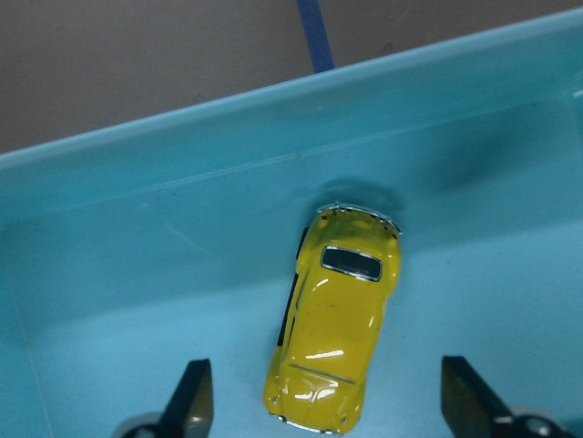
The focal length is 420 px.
Depth check: which is nearer the camera, the spot at pixel <321, 328> or the spot at pixel <148, 192>?
The spot at pixel <321, 328> is the nearer one.

Guess how far the spot at pixel <429, 182> is from the lens. Round it.
20 cm or so.

camera to the spot at pixel <514, 334> distance pls
Round it.
Somewhere near 21 cm.

Report the depth value at the spot at pixel <223, 296>. Round it.
22 cm, roughly.

